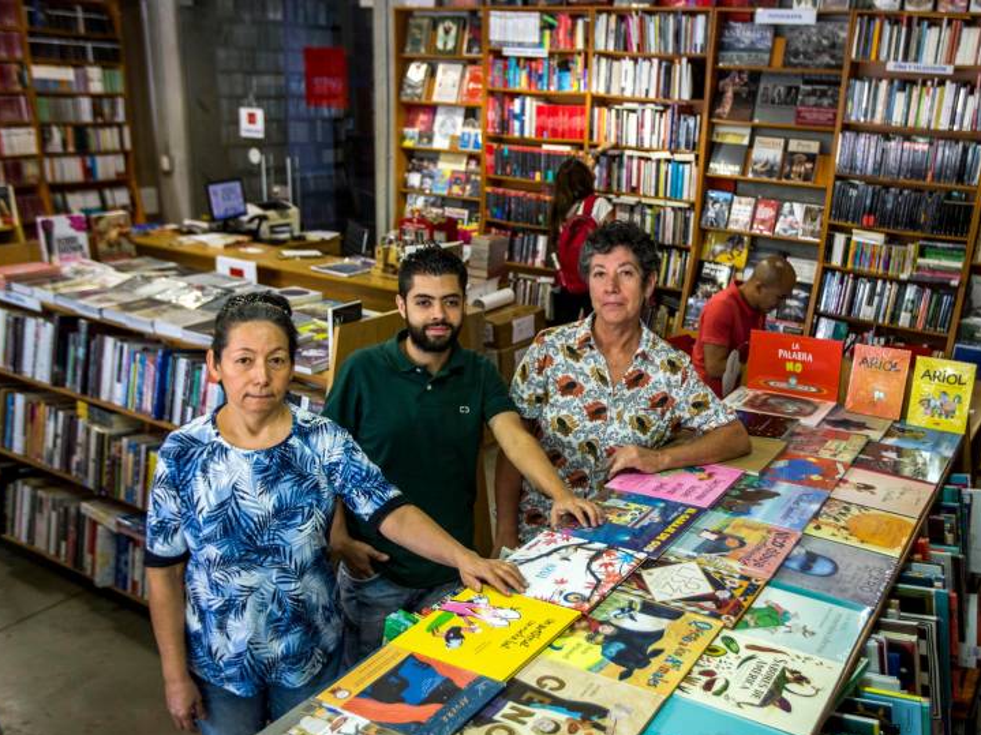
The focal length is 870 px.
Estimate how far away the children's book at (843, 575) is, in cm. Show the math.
Edge pixels: (786, 558), (889, 586)
True span ≈ 23.0 cm
Span in pixels = √((889 - 786)² + (586 - 558)²) = 107 px
Depth = focal length × true span / span in pixels = 870 × 23.0 / 107 = 187.0 cm
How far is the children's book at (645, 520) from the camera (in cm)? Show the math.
Edge pixels: (574, 534), (702, 510)
True span ≈ 30.6 cm
Span in pixels = √((702 - 574)² + (534 - 510)²) = 130 px
Depth = focal length × true span / span in pixels = 870 × 30.6 / 130 = 204.8 cm
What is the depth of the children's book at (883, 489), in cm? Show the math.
Edge pixels: (839, 482), (929, 503)
True span ≈ 23.9 cm
Span in pixels = √((929 - 839)² + (503 - 482)²) = 92 px
Depth = focal length × true span / span in pixels = 870 × 23.9 / 92 = 226.0 cm
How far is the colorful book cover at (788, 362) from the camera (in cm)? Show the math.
Edge pixels: (747, 358), (841, 372)
True span ≈ 33.0 cm
Span in pixels = √((841 - 747)² + (372 - 358)²) = 95 px
Depth = focal length × true span / span in pixels = 870 × 33.0 / 95 = 302.2 cm
